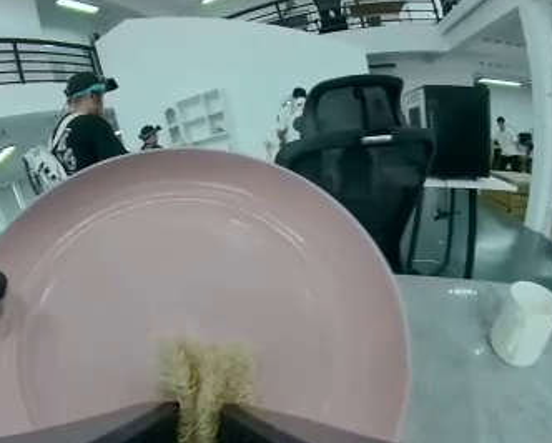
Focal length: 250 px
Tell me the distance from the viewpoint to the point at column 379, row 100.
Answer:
65.6 cm.
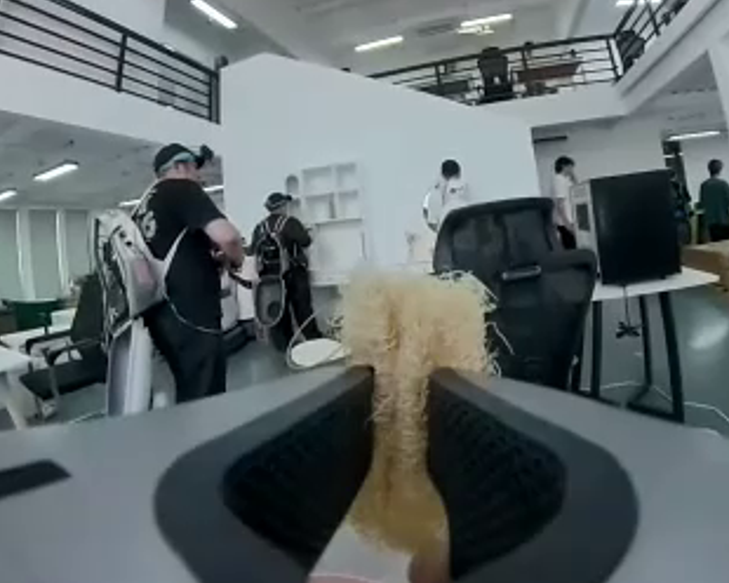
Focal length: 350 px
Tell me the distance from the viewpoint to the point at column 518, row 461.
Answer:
7.3 cm.
